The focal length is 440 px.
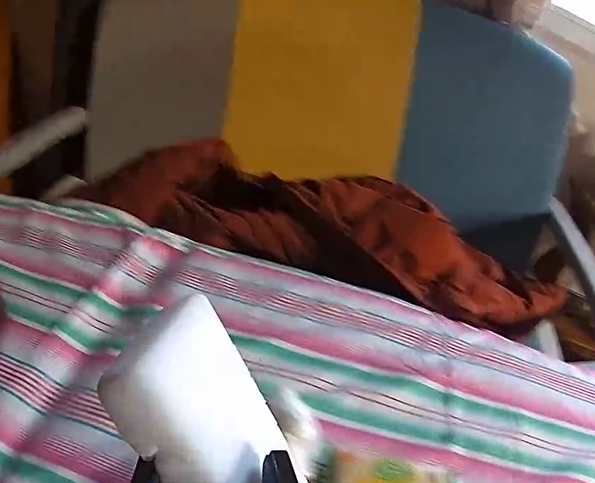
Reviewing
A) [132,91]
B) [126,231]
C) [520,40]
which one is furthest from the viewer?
[132,91]

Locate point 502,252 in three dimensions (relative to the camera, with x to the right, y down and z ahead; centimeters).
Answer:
(47.6, 0.1, 93.7)

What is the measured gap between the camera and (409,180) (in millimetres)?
932

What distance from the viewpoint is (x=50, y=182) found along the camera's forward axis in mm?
1095

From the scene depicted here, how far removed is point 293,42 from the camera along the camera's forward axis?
0.89 meters

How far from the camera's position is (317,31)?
87.8 centimetres

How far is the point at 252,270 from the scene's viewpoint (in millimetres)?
470

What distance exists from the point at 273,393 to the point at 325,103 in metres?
0.72

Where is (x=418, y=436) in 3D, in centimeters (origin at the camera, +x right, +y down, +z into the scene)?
(10.6, 15.4, 32.8)

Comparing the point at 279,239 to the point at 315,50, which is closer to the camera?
the point at 279,239

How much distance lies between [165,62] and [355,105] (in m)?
0.44

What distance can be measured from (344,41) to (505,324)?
648mm

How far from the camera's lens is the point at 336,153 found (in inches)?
37.14

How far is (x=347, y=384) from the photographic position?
360 mm

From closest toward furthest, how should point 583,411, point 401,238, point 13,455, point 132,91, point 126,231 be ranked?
point 13,455 < point 583,411 < point 126,231 < point 401,238 < point 132,91

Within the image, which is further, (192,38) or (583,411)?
(192,38)

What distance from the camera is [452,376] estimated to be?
1.282 feet

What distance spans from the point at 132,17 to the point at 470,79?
779 millimetres

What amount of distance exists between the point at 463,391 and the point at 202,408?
34.5cm

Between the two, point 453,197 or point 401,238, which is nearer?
point 401,238

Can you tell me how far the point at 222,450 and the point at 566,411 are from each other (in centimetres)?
43.6

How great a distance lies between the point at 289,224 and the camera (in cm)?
57.7

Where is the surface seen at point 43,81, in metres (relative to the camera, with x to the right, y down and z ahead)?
(-0.810, -0.602, 1.249)
